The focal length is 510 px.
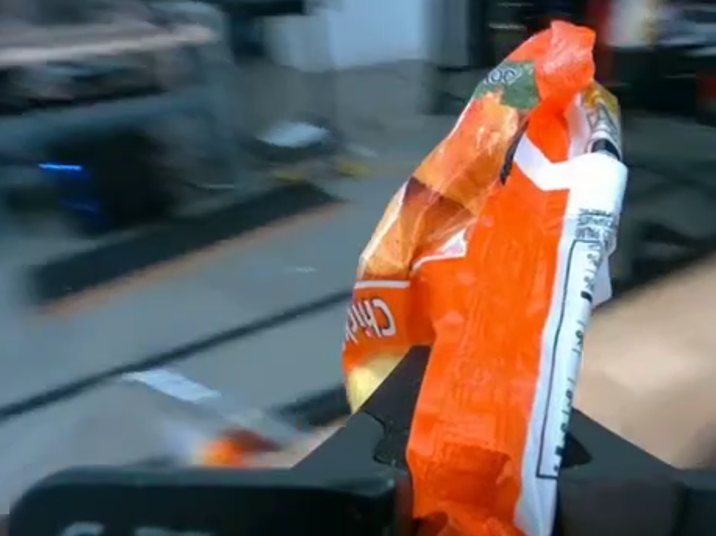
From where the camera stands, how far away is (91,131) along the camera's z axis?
2.423 meters

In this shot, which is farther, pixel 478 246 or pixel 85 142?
pixel 85 142

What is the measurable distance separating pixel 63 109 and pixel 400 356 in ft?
9.253

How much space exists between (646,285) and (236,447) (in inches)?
16.83

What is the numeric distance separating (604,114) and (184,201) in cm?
299.2

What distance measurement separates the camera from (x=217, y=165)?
10.486 ft

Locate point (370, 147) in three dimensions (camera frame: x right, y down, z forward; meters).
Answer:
(0.092, -0.823, 3.457)

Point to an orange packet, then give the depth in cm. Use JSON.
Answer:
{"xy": [498, 287], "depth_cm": 7.6}

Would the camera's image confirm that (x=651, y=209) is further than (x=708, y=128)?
No

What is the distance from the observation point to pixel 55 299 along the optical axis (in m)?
2.151

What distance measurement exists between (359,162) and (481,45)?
4.920ft

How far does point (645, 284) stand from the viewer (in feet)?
1.596

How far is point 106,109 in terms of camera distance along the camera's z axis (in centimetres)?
245.8

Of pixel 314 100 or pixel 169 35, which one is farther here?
pixel 314 100

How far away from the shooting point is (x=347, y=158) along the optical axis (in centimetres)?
333.4

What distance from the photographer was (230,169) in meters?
3.179

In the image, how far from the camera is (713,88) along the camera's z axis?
2.333 metres

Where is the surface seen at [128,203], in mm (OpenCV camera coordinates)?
(-1132, -321, 2610)
